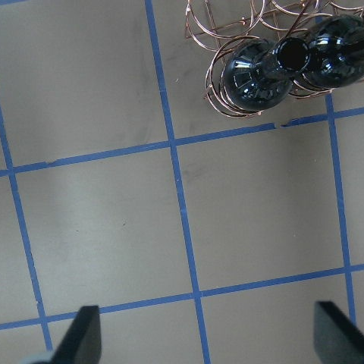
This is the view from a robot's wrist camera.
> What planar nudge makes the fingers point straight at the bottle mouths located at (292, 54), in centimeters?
7 centimetres to the right, 14 centimetres up
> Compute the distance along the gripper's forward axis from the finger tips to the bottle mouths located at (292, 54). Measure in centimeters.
about 11 centimetres
